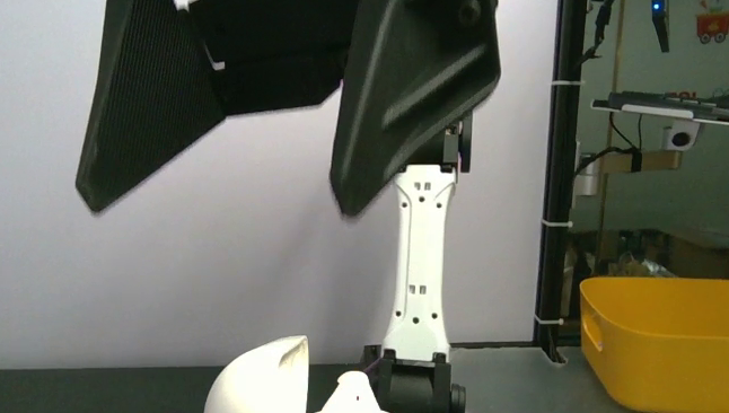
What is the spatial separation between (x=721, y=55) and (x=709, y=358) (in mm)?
2426

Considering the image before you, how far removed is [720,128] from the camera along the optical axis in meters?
2.51

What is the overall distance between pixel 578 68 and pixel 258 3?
63.7 cm

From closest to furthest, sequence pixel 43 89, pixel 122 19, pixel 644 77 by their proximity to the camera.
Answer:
pixel 122 19 < pixel 43 89 < pixel 644 77

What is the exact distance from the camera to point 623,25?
7.786 feet

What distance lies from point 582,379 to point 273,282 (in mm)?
480

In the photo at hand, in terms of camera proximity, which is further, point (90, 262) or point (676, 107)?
point (90, 262)

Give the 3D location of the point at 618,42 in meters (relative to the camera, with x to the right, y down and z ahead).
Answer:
(1.203, -0.775, 2.393)

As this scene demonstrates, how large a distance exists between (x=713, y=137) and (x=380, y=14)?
2.99 metres

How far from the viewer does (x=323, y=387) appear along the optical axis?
689 mm

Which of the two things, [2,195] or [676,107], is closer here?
[676,107]

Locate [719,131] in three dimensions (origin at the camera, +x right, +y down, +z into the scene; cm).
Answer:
(177.5, -37.3, 251.5)

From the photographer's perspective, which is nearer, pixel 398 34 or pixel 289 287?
pixel 398 34

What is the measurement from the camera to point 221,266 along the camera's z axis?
2.516 ft

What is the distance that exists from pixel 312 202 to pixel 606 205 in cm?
231.1

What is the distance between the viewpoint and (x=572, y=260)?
2706mm

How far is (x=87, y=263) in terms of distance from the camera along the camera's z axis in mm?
759

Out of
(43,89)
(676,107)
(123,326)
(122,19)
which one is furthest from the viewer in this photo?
(123,326)

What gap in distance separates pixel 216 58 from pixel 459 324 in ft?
2.26

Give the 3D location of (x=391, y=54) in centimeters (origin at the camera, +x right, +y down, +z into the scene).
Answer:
(0.6, -3.7, 12.3)

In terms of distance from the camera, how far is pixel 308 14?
6.92 inches

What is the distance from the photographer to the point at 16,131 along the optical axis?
71.9cm

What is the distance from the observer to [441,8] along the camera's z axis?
145mm
